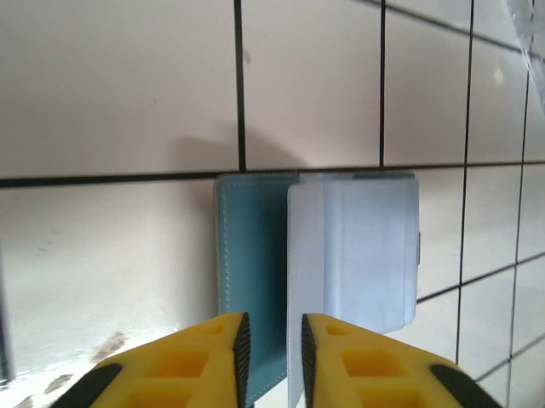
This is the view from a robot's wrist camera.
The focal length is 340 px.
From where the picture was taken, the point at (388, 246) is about 206 mm away.
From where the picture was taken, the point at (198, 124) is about 151 mm away.
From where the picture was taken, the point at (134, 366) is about 64 mm away.
